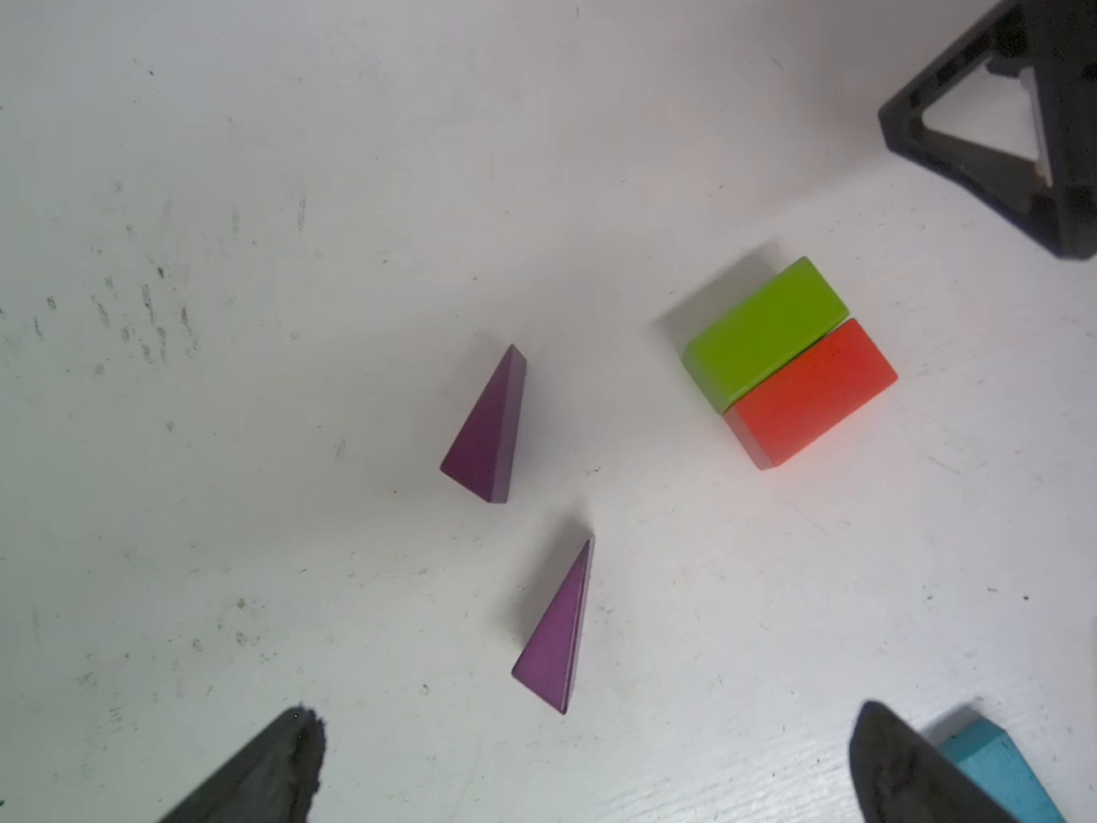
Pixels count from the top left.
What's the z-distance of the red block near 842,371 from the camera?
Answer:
8.6 in
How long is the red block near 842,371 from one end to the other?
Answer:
2.5 in
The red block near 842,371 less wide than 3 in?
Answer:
Yes
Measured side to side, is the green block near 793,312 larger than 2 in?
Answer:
No
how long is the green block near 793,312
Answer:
2.5 in
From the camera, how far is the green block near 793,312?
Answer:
8.8 in
